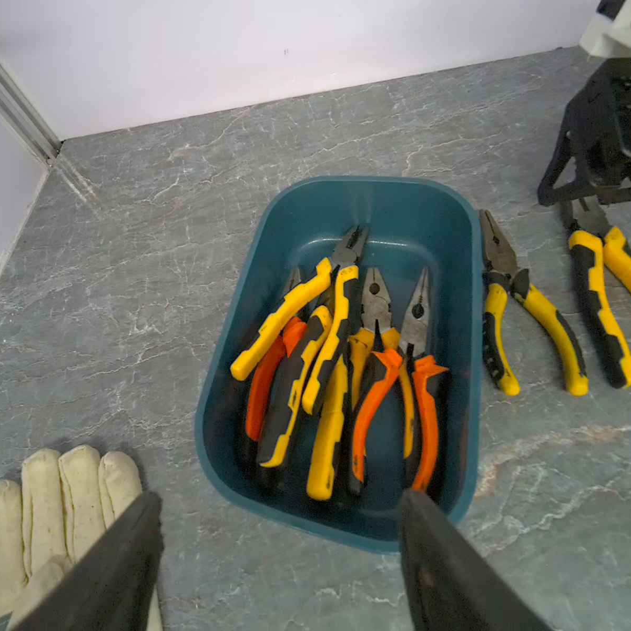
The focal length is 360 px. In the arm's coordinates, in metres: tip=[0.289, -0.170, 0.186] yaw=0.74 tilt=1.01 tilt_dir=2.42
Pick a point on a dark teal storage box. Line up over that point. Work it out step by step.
Dark teal storage box: pixel (419, 220)
Going straight down, the gripper lands at: (308, 523)
Error right in the image ≈ 0.105 m
Error up in the image ≈ 0.211 m
Image right, in the arm's axes = (cos(yaw), sin(yaw)) = (cos(0.74), sin(0.74)) = (0.738, 0.674)
Image up, in the arm's axes = (-sin(yaw), cos(yaw)) = (-0.674, 0.738)
Move = error right × image right + error up × image up = 0.105 × (0.738, 0.674) + 0.211 × (-0.674, 0.738) = (-0.065, 0.226) m
New position = tip + move = (0.289, -0.170) + (-0.065, 0.226) = (0.224, 0.056) m
Length of the move = √((-0.065)² + 0.226²) = 0.235 m
Lined up to begin with (within 0.02 m)? 0.235 ≥ 0.02, so no
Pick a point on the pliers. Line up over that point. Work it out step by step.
Pliers: pixel (507, 279)
Going straight down, the gripper lands at: (308, 523)
Error right in the image ≈ 0.165 m
Error up in the image ≈ 0.159 m
Image right, in the arm's axes = (cos(yaw), sin(yaw)) = (cos(0.74), sin(0.74)) = (0.738, 0.674)
Image up, in the arm's axes = (-sin(yaw), cos(yaw)) = (-0.674, 0.738)
Move = error right × image right + error up × image up = 0.165 × (0.738, 0.674) + 0.159 × (-0.674, 0.738) = (0.015, 0.229) m
New position = tip + move = (0.289, -0.170) + (0.015, 0.229) = (0.304, 0.059) m
Length of the move = √(0.015² + 0.229²) = 0.229 m
Lined up to begin with (within 0.02 m)? 0.229 ≥ 0.02, so no
